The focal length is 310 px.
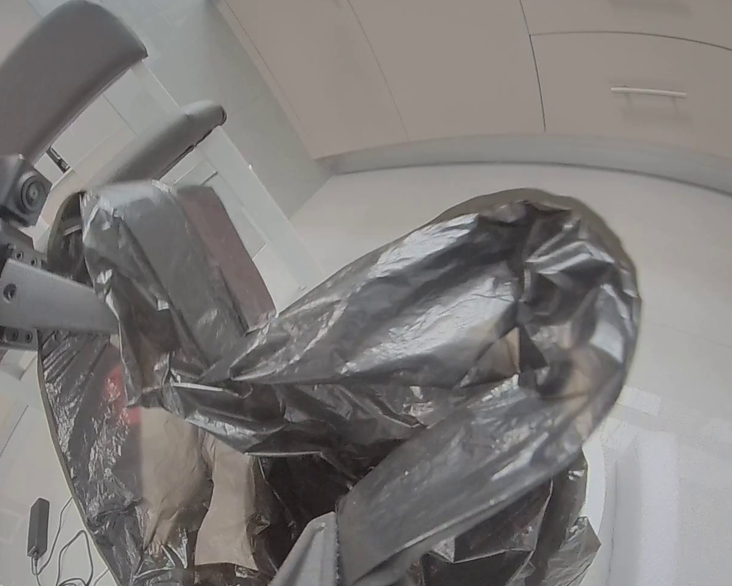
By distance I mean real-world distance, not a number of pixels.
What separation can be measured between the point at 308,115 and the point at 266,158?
20.1 cm

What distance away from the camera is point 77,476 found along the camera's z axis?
8.5 cm

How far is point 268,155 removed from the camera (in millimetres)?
1013

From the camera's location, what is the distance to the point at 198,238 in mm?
115

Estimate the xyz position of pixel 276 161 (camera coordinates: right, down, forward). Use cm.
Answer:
(-30.1, -46.4, 104.0)

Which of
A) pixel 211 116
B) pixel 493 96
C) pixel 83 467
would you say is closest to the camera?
pixel 83 467

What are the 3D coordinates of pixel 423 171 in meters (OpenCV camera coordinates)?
(0.182, -0.382, 0.971)

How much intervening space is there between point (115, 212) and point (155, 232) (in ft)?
0.054

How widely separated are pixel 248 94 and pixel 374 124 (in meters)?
0.426

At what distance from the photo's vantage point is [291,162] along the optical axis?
1087 mm

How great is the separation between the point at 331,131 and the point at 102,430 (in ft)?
3.563

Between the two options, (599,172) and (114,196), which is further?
(599,172)

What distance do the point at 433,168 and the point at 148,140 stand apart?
88.9 centimetres

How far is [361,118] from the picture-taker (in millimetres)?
911

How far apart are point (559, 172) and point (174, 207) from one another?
877 mm

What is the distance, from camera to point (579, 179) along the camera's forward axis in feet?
2.227

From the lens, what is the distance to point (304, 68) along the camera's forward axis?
848mm

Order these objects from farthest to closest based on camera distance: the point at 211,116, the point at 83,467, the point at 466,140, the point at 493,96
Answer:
the point at 466,140
the point at 493,96
the point at 211,116
the point at 83,467

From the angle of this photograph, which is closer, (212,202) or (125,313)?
(125,313)

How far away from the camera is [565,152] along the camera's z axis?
2.312 feet

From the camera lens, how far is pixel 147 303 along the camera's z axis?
0.312ft

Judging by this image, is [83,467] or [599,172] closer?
[83,467]

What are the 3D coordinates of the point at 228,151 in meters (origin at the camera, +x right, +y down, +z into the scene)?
(-0.116, -0.128, 0.251)
